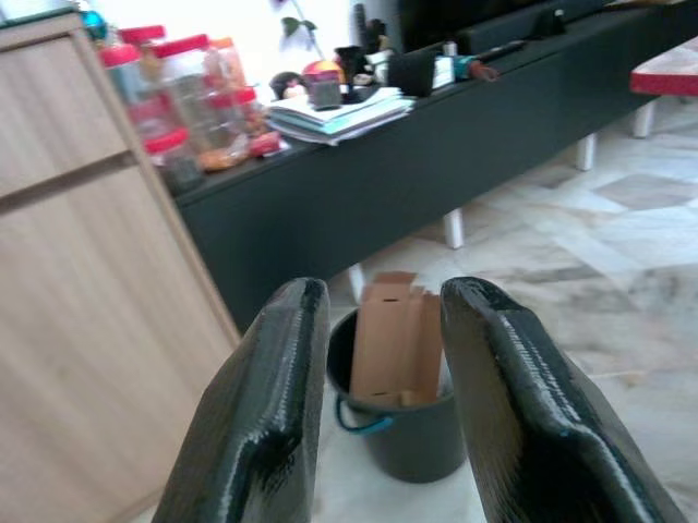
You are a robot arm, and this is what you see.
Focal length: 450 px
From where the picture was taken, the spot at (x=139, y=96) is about eighty-two centimetres away.
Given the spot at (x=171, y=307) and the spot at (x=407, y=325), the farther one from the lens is the spot at (x=407, y=325).
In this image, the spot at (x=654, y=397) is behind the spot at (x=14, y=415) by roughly twenty-three centimetres.
